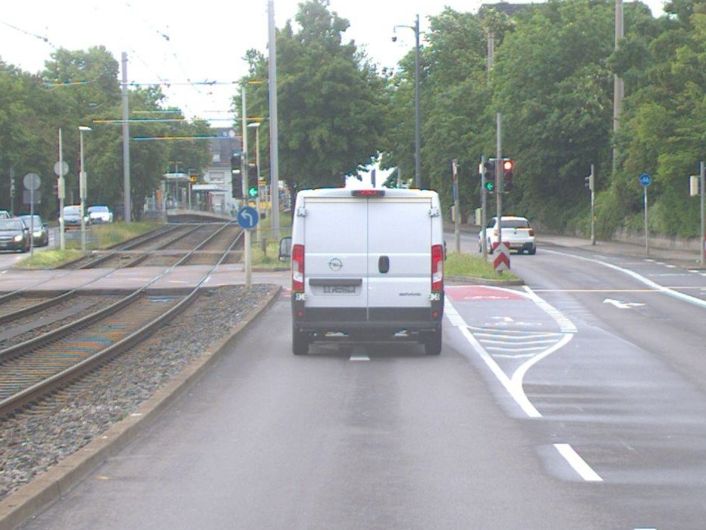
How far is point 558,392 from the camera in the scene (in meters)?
27.4

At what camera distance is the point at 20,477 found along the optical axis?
1790 centimetres

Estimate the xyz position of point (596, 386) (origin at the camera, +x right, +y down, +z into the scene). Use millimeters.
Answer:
(2654, 1305, 28238)

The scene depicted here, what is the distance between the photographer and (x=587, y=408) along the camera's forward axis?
24.7m

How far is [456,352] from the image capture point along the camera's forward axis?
34104 mm

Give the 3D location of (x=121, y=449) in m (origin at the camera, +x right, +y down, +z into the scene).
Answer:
(-1.69, 1.34, 19.01)

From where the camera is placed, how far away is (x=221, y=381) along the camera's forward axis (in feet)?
94.8

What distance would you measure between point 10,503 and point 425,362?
56.9 ft

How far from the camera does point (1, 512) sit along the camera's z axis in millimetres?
15139

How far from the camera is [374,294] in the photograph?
3356cm

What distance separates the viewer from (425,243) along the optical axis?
33.7 m

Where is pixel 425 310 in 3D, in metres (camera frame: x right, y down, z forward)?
(0.93, 0.59, 33.67)

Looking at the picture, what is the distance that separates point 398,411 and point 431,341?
1038cm

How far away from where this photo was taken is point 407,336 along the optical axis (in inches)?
1361
